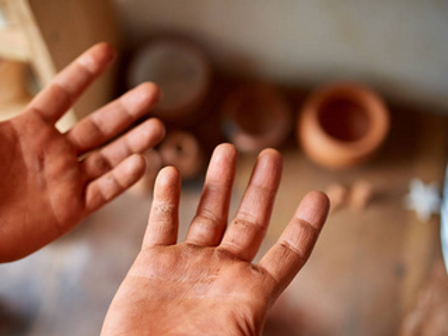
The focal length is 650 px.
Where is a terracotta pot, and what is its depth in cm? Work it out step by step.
Location: (343, 125)
Edges: (303, 147), (384, 102)
Span in the image = √((384 - 303)² + (147 - 102)²) = 93 px
Actual span ≈ 9.7 cm
Depth = focal length × actual span / span in the image = 650 × 9.7 / 93 = 67.8 cm
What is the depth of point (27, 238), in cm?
51.8
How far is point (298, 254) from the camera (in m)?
0.46
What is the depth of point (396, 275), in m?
0.68
